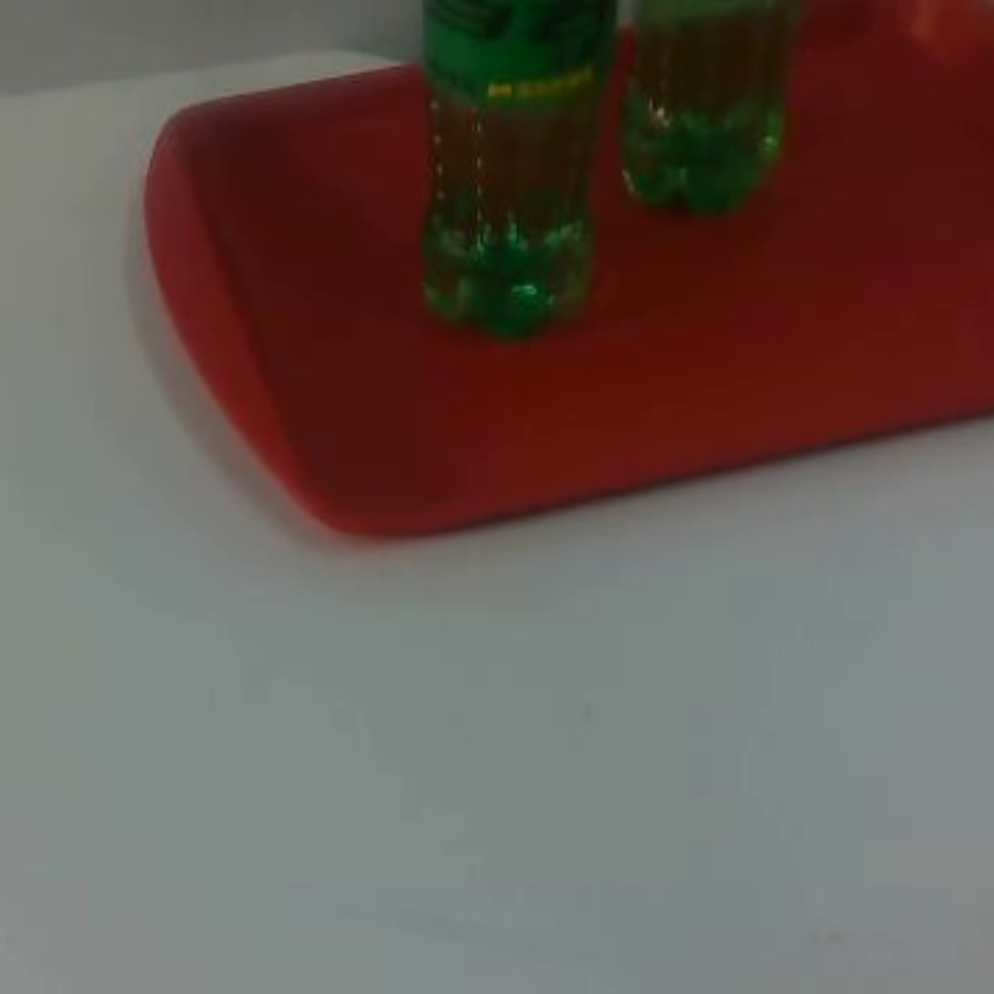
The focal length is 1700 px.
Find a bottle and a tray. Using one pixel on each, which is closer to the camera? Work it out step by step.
Bottle: pixel (515, 65), depth ≈ 52.7 cm
Tray: pixel (984, 231), depth ≈ 65.4 cm
Compare the depths: 52.7 < 65.4
Closer: bottle
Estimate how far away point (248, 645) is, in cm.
52.8
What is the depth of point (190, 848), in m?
0.479
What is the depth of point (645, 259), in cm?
64.6
